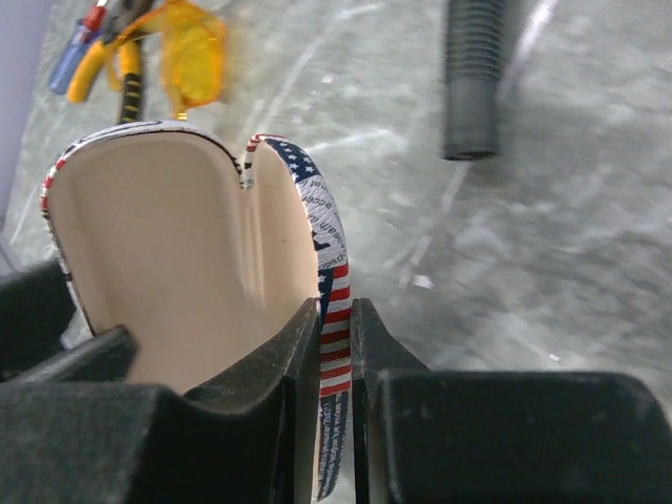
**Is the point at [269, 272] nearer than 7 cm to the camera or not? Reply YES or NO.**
NO

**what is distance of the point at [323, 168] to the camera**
~26.2 cm

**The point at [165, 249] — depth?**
~16.0 cm

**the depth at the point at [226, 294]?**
~17.8 cm

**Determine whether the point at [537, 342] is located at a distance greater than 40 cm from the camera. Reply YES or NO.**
NO

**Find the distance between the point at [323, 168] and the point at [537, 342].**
~14.6 cm

